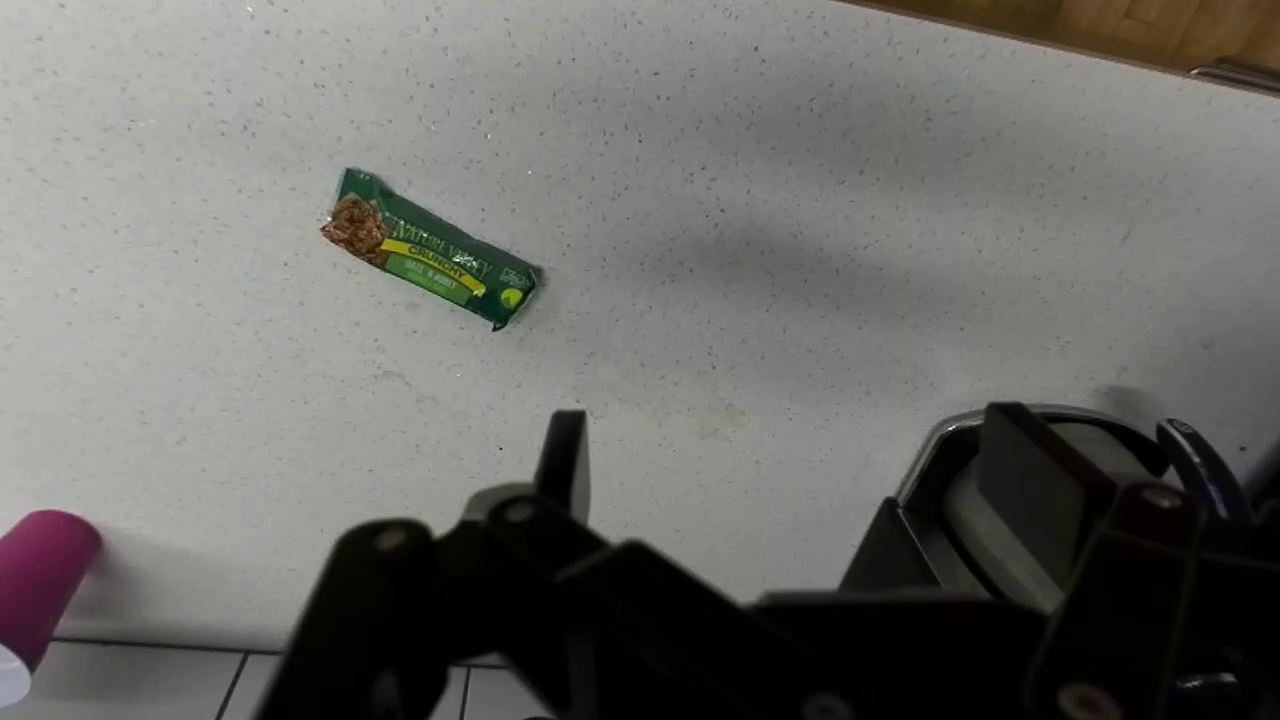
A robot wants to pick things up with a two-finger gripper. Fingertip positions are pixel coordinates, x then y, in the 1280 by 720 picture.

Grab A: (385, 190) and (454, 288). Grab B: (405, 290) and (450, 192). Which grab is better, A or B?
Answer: B

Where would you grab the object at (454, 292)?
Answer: [[408, 289], [463, 204]]

